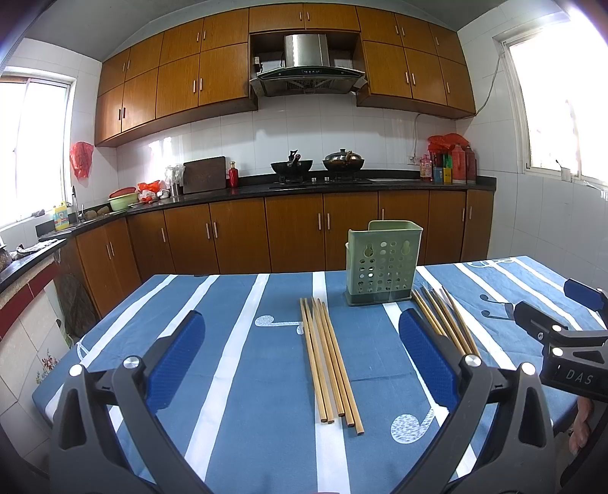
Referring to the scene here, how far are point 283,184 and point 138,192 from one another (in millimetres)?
1428

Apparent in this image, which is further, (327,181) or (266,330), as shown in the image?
(327,181)

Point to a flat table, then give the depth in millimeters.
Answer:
(243, 437), 174 millimeters

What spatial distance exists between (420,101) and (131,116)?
2461 mm

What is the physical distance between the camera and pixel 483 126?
4.672 feet

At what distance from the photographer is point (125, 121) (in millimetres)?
1370

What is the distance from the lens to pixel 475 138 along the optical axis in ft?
5.205

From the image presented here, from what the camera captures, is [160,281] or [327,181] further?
[327,181]

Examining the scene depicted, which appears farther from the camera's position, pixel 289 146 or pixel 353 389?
pixel 289 146

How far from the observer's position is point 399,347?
0.965 ft

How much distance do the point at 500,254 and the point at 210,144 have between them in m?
2.748

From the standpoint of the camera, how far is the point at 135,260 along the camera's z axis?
5.070 ft

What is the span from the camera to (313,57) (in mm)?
1374

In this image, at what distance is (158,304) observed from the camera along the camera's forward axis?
16.73 inches

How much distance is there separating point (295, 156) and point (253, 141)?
24.34 inches

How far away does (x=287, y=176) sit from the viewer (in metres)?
1.655

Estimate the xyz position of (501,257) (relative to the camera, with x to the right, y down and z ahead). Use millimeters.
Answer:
(1704, 82, 1477)

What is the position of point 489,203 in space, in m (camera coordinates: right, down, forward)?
(1.600, -0.386, 1.513)
